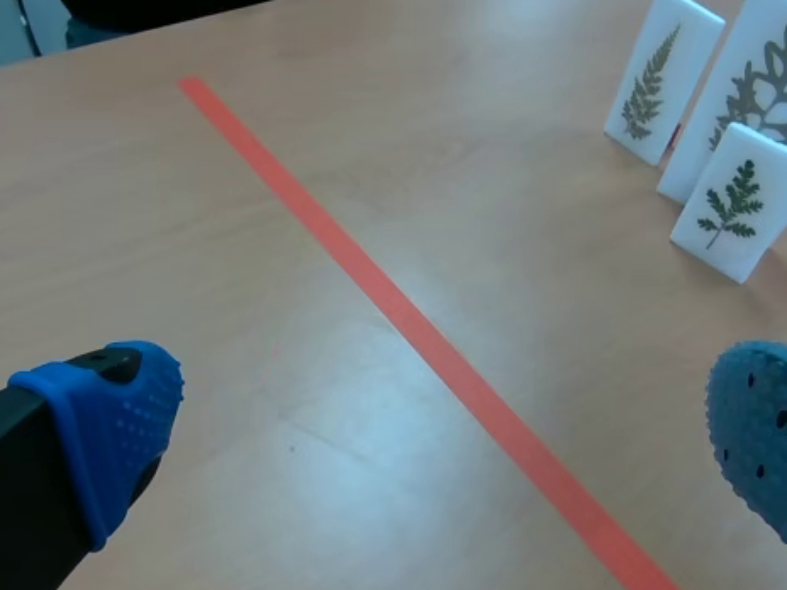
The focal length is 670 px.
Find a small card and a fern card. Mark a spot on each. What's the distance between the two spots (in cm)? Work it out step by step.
Small card: pixel (730, 202), depth ~ 41.2 cm
Fern card: pixel (657, 77), depth ~ 48.2 cm
Offset across the image ~ 10.8 cm
Depth offset = 48.2 - 41.2 = 7.0 cm
Distance = sqrt(offset across the image**2 + depth offset**2) = sqrt(10.8**2 + 7.0**2) = 12.9 cm
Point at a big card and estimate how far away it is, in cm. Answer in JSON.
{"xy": [779, 85], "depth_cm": 39.9}
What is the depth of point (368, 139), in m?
0.509
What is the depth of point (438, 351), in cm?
38.3
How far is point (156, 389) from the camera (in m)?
0.105
